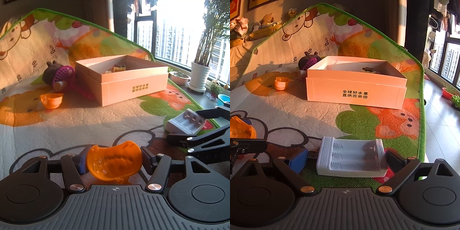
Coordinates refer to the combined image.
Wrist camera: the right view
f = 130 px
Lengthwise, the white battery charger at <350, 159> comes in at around 0.068 m.
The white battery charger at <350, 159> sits 0.127 m from the camera.
